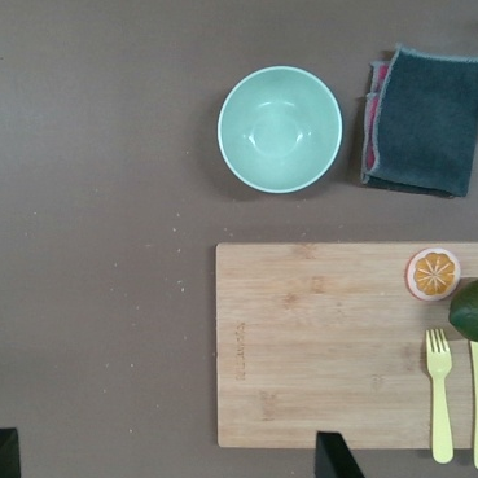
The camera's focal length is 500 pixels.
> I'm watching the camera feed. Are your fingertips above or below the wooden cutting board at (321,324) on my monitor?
below
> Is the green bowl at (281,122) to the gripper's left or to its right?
right
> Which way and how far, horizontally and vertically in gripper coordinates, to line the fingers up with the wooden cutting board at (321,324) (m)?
0.143 m right and 0.055 m down
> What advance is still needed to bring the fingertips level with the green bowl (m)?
0.378 m
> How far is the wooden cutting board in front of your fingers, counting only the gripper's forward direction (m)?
0.386 m
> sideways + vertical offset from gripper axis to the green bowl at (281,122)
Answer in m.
0.094 m right and 0.162 m up
